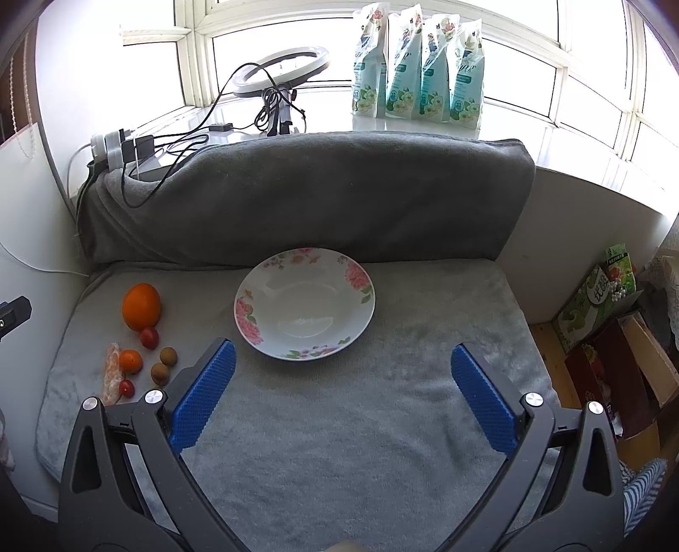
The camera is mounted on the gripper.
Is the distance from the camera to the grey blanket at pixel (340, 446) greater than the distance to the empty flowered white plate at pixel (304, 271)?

No

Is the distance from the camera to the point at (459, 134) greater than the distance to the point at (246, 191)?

Yes

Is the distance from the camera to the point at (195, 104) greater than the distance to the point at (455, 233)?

Yes

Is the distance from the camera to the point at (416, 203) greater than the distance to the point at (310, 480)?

Yes

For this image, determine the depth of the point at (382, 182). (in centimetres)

30.8

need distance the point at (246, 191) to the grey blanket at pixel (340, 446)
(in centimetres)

30.6

